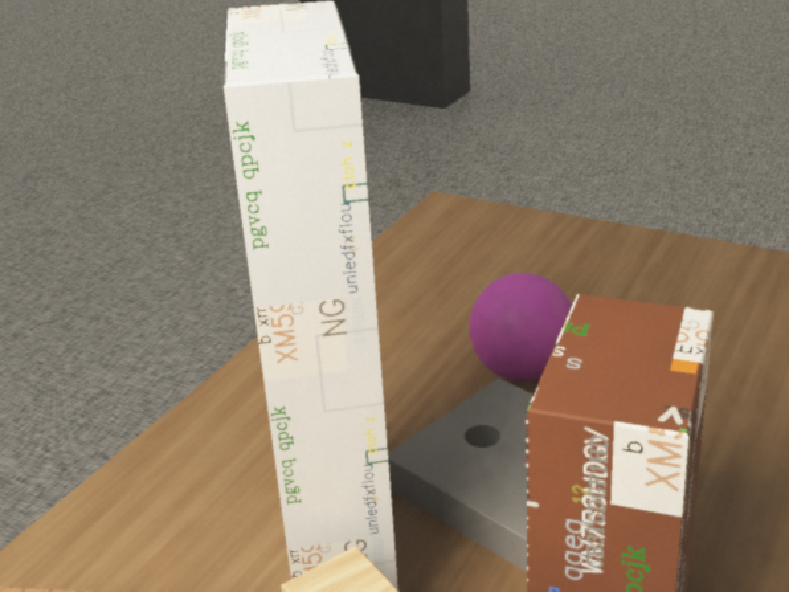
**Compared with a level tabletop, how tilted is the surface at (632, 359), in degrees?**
0

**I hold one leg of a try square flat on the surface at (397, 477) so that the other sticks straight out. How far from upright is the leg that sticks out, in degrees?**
90

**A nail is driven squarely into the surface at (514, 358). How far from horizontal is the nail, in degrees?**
4

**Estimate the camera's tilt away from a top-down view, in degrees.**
60

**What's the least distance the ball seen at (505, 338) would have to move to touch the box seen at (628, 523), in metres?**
0.105

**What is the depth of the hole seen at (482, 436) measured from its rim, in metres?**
0.011

